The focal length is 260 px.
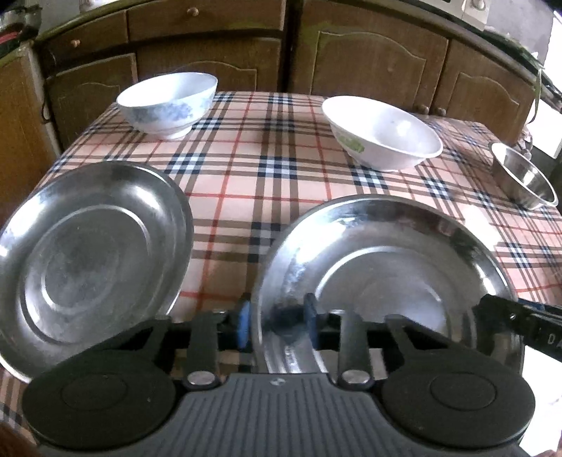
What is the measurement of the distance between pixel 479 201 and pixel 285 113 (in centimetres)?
31.1

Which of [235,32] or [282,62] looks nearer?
[235,32]

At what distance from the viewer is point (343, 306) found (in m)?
0.173

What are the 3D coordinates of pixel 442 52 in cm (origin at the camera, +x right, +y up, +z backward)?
(39.5, 45.4, -42.0)

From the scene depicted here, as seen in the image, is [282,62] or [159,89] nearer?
[159,89]

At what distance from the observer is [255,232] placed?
21.3 cm

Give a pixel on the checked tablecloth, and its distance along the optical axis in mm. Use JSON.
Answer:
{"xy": [267, 169], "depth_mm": 266}

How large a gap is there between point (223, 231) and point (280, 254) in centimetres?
6.7

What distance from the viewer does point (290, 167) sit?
0.272 meters

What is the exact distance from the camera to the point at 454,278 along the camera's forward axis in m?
0.183

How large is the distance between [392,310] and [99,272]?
22.5cm

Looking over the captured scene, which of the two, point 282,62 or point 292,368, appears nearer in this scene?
point 292,368

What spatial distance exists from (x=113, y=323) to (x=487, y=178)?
520 millimetres

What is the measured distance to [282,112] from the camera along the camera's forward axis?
0.363 metres

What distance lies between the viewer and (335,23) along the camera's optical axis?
418mm

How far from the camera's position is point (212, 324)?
9.0cm

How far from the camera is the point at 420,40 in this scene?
1.351ft

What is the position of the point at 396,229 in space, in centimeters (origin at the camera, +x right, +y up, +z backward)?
(9.9, 0.9, -20.8)
